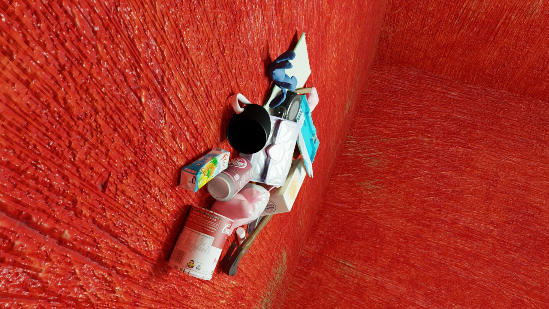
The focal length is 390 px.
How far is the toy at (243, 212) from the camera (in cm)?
89.6
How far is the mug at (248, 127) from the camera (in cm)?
80.4
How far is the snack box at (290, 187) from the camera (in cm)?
114.3
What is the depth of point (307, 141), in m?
1.144
